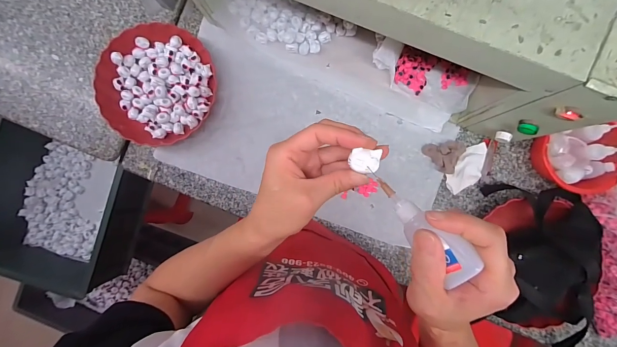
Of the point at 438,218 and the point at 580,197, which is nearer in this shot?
the point at 438,218

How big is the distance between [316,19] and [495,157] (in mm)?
470

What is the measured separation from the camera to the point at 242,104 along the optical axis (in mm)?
644

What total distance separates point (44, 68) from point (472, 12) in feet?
2.793

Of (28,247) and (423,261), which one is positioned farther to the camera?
(28,247)

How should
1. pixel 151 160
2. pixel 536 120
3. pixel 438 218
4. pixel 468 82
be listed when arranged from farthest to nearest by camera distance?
pixel 151 160, pixel 468 82, pixel 536 120, pixel 438 218

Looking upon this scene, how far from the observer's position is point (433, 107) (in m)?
0.600

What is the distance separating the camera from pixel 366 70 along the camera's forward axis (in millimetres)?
607

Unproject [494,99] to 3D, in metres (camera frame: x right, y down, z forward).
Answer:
(0.343, -0.137, 0.541)

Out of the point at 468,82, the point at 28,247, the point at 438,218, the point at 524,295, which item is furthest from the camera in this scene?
the point at 28,247

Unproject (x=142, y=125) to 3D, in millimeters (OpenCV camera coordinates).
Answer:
(-361, -105, 639)

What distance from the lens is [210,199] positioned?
0.642 meters

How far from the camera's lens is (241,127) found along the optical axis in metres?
0.648

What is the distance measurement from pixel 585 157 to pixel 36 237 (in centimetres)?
141.4

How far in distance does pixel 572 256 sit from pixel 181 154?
770mm

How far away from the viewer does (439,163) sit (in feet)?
1.955

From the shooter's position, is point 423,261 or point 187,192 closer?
point 423,261

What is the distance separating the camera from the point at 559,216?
0.542 meters

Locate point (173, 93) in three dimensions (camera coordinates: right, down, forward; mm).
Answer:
(-281, -167, 611)

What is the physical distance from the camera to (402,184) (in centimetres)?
61.7

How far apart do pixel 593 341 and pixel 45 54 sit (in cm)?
132.0

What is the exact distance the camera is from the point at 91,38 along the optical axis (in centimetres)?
65.8

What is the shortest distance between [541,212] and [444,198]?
0.528ft
